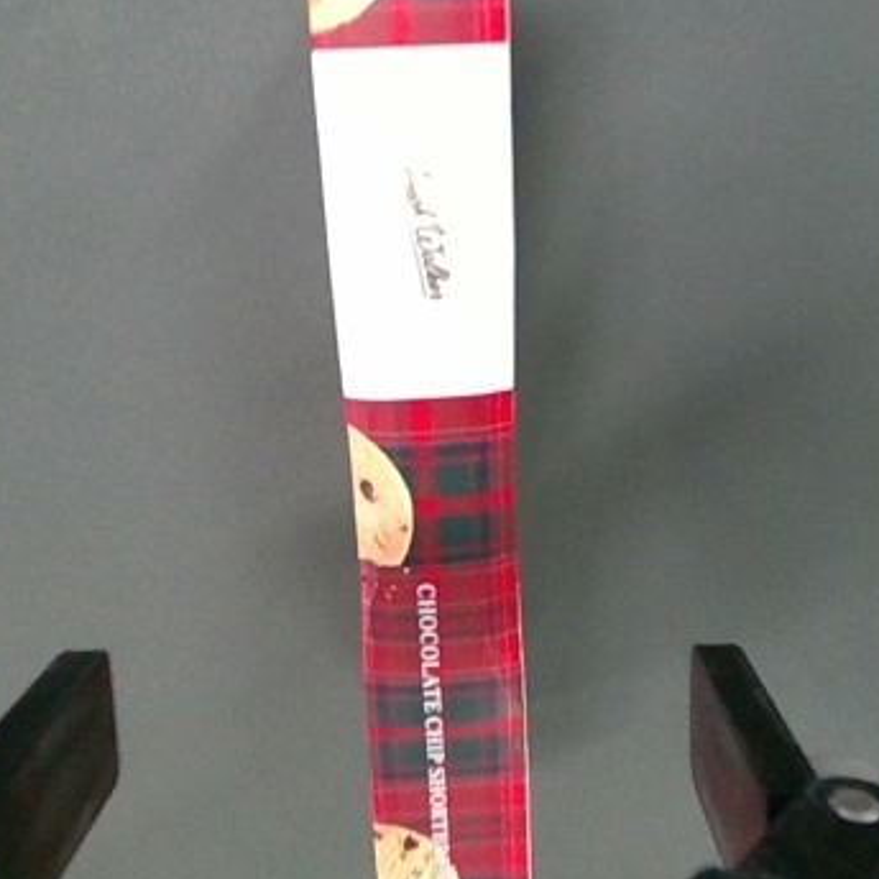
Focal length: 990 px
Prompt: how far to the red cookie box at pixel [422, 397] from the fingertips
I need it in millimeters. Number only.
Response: 69

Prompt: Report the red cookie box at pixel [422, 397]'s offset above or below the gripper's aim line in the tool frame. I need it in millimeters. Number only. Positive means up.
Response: 28

